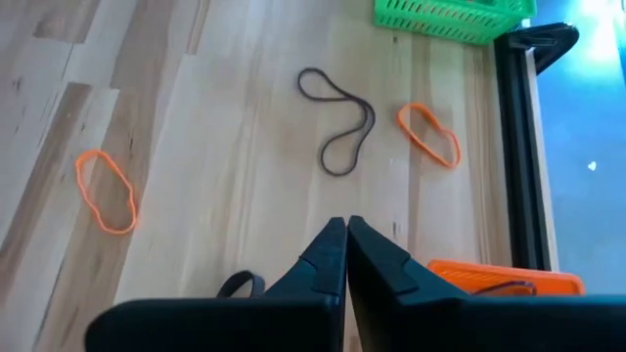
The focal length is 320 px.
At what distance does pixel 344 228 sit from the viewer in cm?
9.2

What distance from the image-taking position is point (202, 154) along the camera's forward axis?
0.889 ft

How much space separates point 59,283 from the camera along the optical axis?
23.0 cm

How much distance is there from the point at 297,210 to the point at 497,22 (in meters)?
0.26

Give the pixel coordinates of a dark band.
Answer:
[362, 103]

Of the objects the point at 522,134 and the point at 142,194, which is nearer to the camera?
the point at 142,194

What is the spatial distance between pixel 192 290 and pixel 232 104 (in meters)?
0.16

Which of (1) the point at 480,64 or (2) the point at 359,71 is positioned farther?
(1) the point at 480,64

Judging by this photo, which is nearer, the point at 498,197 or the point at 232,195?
the point at 232,195

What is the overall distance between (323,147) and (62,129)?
220 mm

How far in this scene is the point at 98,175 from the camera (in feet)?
0.84

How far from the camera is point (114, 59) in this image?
11.28 inches

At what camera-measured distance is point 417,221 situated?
0.28 m

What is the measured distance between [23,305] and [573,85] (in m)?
1.94

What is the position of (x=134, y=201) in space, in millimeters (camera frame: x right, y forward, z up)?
(-148, 253, -21)

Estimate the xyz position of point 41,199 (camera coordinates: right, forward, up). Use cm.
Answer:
(-21.7, 24.4, -1.9)

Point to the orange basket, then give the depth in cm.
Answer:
(494,279), 22.1 cm

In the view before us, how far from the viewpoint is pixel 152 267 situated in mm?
240

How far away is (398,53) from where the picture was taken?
326 mm
